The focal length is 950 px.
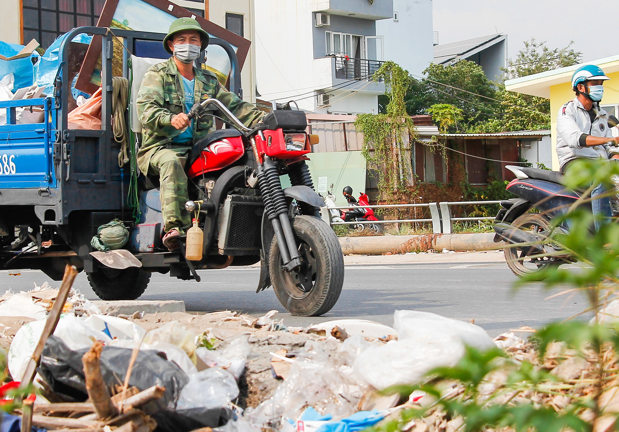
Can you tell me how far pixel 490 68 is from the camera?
4890 cm

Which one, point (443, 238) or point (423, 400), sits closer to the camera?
point (423, 400)

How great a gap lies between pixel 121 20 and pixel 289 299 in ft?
11.3

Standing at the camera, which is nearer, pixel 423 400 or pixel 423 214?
pixel 423 400

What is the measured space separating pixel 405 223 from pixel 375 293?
1045 cm

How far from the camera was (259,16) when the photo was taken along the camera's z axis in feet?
138

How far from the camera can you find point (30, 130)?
8.05m

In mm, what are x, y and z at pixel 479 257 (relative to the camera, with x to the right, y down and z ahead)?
(2647, 645, 15107)

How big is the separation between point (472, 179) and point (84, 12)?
14751mm

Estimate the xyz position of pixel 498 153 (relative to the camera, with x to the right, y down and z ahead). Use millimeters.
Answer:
(6561, -2180, 33681)

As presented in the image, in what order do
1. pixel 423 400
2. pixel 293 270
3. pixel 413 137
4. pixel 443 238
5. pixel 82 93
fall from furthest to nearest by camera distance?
1. pixel 413 137
2. pixel 443 238
3. pixel 82 93
4. pixel 293 270
5. pixel 423 400

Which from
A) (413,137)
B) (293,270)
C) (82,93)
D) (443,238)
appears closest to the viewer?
(293,270)

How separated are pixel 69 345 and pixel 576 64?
29.8 m

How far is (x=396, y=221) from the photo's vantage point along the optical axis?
18157 millimetres

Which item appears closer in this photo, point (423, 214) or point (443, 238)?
point (443, 238)

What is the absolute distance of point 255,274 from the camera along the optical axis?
1317 cm

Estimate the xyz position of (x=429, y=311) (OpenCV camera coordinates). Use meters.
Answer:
(0.93, 0.74, 7.52)

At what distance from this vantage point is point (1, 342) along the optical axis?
4.40 meters

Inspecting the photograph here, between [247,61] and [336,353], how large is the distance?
2845cm

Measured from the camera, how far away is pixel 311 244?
6.80 meters

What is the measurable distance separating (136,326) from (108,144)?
3439 millimetres

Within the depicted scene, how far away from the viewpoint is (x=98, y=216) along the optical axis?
796cm

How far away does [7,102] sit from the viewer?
8308 mm
